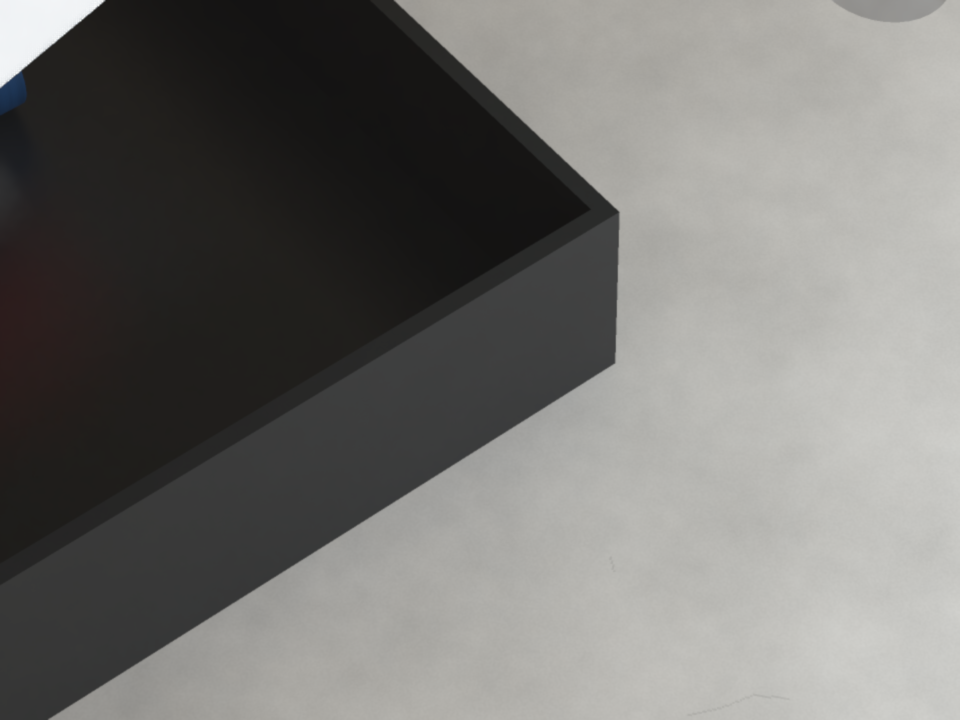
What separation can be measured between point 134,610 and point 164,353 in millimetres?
117

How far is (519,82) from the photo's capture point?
947mm

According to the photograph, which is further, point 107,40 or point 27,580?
point 107,40

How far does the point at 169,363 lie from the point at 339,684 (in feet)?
0.440

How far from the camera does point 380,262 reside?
2.930 feet

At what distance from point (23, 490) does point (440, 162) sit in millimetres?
176

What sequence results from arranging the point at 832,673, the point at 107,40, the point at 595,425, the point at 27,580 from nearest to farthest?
the point at 27,580 → the point at 832,673 → the point at 595,425 → the point at 107,40

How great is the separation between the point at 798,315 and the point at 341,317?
0.151 metres

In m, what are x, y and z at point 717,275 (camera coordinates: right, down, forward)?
(0.079, -0.028, 0.890)

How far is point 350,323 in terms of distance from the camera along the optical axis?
0.877 metres

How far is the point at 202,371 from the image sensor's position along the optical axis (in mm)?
866

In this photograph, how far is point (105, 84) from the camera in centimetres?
94.7

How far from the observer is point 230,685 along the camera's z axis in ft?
2.614

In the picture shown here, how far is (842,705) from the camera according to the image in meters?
0.788

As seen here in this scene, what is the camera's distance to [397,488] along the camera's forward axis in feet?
2.730

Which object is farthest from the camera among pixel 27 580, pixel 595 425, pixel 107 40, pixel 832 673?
pixel 107 40

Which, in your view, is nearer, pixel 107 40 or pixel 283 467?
pixel 283 467

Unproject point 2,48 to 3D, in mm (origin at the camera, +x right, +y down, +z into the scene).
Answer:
(-42, -27, 235)

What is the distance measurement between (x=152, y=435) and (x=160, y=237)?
8.3 cm

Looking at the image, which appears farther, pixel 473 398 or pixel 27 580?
pixel 473 398

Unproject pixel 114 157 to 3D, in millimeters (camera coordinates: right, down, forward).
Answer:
(-127, -70, 925)

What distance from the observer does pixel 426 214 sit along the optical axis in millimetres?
906
